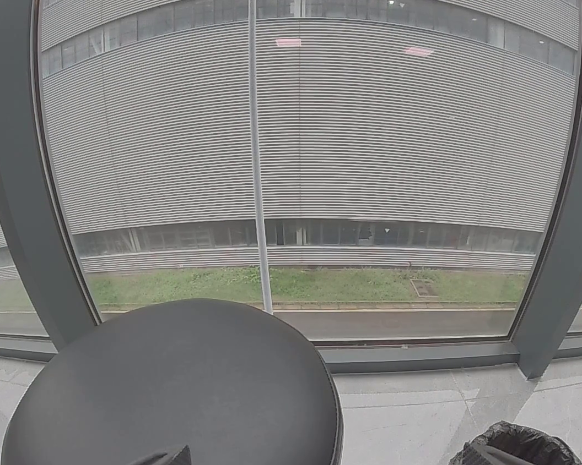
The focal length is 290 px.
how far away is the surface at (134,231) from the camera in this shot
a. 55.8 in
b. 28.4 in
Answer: b
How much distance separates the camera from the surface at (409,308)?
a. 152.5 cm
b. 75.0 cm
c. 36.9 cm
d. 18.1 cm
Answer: b
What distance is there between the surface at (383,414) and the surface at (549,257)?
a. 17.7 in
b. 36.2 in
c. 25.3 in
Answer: c
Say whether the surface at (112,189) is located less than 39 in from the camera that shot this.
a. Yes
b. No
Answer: a
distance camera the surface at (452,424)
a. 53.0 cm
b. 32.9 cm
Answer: a
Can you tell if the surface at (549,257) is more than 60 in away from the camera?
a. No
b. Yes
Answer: a
